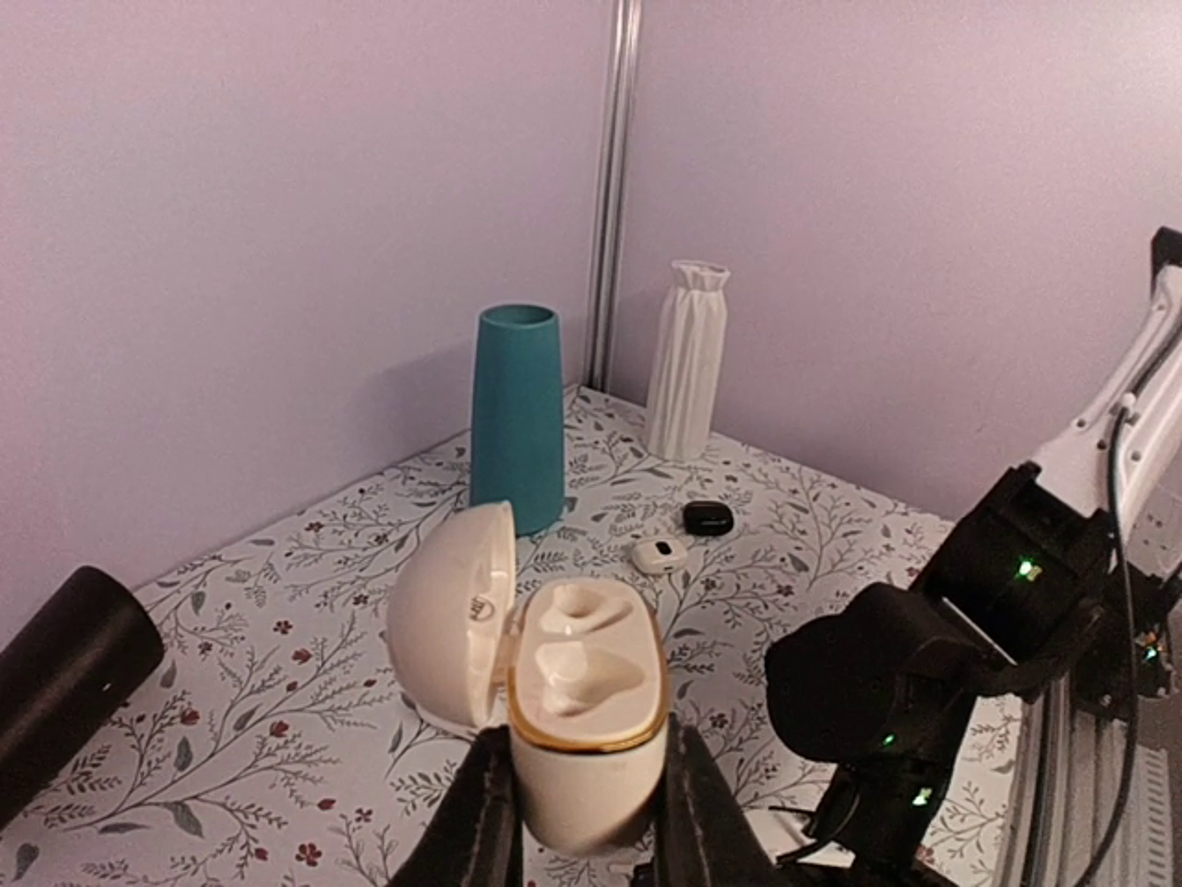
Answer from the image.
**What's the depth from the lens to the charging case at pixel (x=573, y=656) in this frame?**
Around 83 millimetres.

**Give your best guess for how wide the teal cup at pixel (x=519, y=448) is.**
83 millimetres

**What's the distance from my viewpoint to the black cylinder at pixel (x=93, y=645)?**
Close to 326 millimetres.

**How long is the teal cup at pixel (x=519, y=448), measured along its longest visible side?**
I'd guess 220 millimetres.

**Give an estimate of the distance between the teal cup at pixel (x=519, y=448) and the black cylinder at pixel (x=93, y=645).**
It comes to 399 millimetres.

